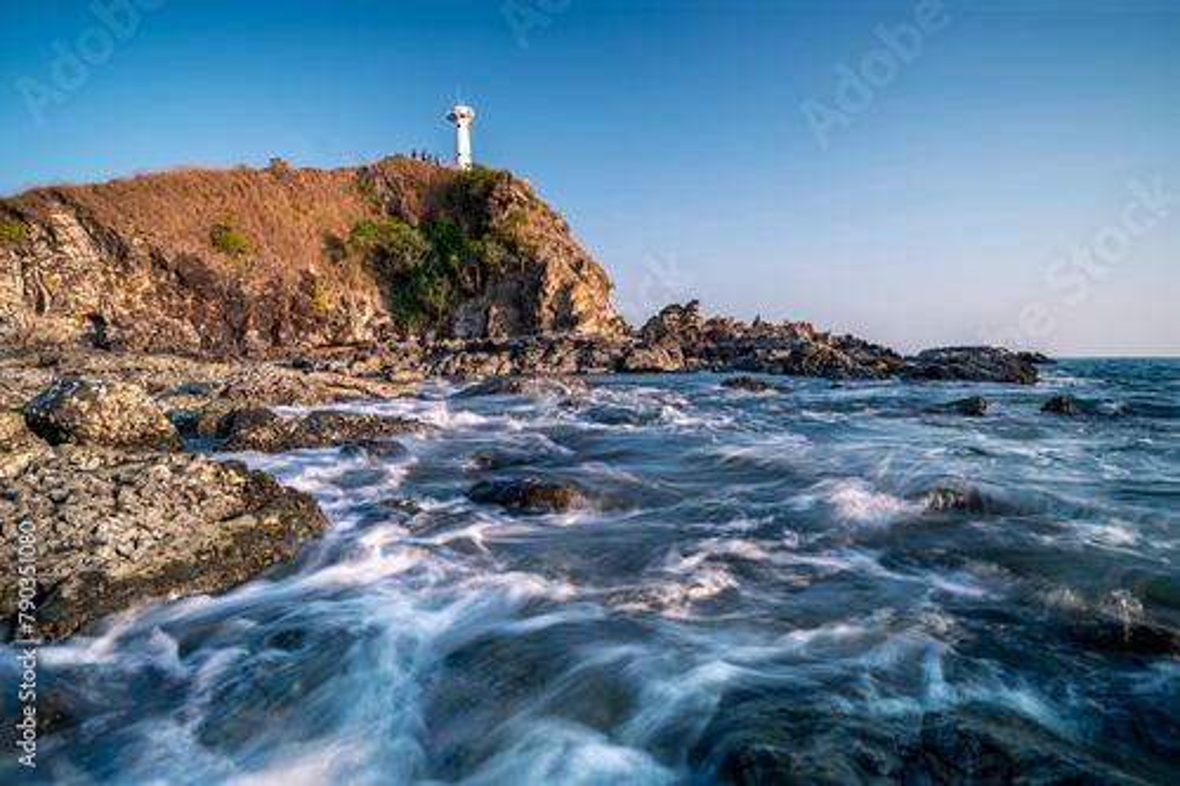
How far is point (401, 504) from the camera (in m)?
4.488
